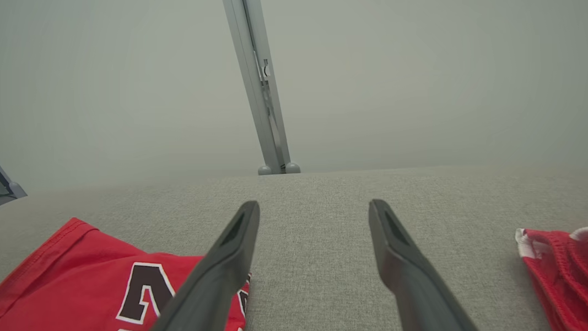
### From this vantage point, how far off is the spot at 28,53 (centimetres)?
73.6

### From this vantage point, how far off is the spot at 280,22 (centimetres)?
59.4

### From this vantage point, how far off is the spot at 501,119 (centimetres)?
57.6

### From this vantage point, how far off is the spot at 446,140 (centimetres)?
62.6

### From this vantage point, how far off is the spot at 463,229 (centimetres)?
25.9

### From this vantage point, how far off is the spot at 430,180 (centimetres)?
34.6

